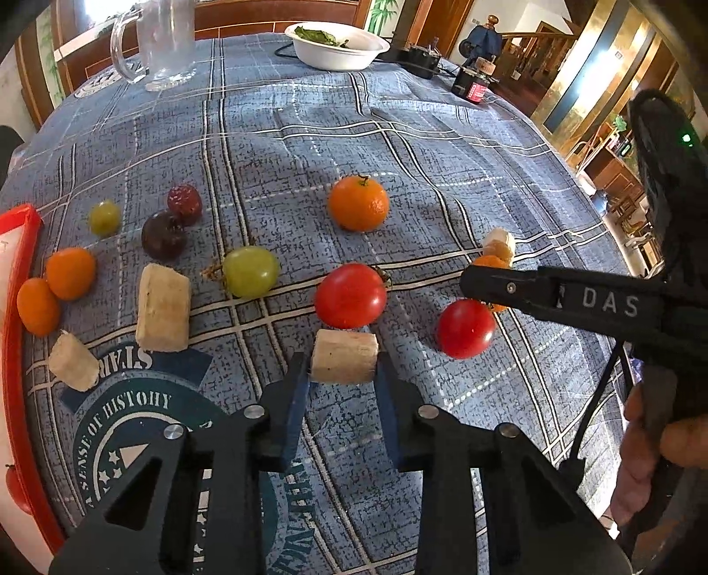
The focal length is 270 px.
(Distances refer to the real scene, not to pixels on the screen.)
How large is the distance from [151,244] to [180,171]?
0.249 feet

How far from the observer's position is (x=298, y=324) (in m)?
0.135

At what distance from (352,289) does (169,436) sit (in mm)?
94

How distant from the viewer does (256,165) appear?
0.172 m

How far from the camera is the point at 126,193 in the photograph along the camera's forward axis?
5.80 inches

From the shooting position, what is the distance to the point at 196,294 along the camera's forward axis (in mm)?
130

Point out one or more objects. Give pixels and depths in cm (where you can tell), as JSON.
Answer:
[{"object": "tomato", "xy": [351, 295], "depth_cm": 12.1}, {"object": "white bowl", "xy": [336, 46]}, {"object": "blue checked tablecloth", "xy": [398, 132], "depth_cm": 22.7}]

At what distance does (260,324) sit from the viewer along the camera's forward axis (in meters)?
0.131

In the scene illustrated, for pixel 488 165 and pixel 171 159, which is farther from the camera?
pixel 488 165

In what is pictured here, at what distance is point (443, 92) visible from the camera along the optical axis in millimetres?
338

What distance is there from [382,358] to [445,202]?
0.136m

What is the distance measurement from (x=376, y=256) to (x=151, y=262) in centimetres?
13.6

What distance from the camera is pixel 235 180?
0.166 m

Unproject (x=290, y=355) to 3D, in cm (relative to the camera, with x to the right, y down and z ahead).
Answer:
(-2.4, 3.2, 12.7)

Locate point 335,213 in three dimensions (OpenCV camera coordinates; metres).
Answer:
(-0.003, -0.045, 0.155)

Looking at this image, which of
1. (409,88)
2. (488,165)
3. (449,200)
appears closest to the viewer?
(449,200)

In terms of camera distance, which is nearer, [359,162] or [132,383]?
[132,383]

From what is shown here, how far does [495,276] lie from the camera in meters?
0.119
